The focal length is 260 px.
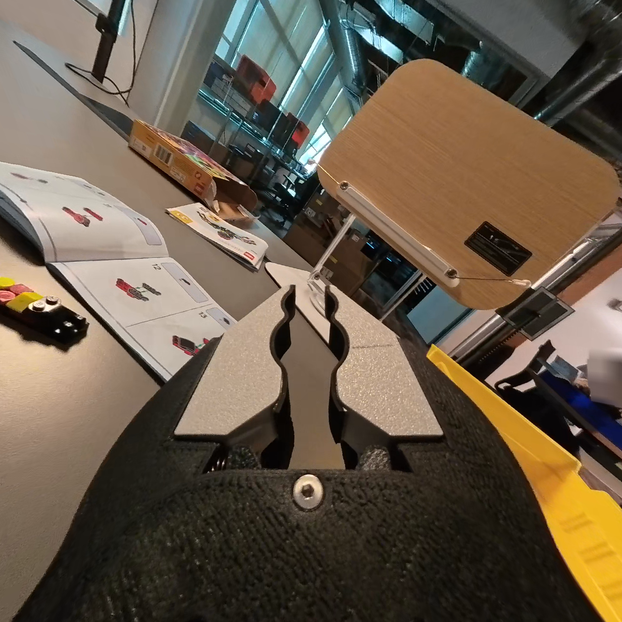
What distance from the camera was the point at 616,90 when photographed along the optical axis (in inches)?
89.69

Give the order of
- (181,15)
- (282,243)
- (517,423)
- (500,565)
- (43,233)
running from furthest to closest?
(181,15) > (282,243) > (517,423) > (43,233) > (500,565)

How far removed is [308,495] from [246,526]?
0.044 ft

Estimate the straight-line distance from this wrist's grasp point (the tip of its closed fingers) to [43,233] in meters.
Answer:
0.189

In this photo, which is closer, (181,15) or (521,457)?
(521,457)

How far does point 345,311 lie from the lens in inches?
4.33

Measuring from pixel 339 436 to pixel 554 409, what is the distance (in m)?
2.400

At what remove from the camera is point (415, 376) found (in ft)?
0.261

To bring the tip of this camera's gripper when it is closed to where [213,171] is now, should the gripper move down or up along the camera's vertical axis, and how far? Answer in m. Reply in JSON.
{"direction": "up", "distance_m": 0.229}

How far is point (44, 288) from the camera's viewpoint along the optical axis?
0.547 ft

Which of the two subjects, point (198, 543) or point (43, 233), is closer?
point (198, 543)

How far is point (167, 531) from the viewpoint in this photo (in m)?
0.045

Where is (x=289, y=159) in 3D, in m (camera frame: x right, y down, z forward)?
(-0.416, -2.881, 4.964)

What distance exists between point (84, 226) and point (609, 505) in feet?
1.665

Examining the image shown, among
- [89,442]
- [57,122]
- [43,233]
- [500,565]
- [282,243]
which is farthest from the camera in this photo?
[282,243]

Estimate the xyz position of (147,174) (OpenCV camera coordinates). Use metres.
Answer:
(-0.253, -0.211, 0.405)

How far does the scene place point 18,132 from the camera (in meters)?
0.277

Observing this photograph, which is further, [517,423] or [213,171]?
[213,171]

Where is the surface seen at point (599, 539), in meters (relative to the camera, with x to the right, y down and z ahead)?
(0.251, 0.199, 0.227)

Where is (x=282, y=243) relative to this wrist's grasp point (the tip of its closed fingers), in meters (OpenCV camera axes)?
(-0.064, -0.137, 0.433)

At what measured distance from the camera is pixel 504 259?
1.094ft

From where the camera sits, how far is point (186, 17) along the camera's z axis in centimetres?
242.3

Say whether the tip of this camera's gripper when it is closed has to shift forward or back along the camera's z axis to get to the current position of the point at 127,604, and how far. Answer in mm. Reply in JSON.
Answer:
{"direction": "back", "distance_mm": 115}

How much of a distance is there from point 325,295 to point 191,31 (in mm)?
3772

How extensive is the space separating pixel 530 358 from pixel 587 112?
2499 mm

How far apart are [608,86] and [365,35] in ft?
9.560

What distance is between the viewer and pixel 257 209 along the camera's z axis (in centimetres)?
397.6
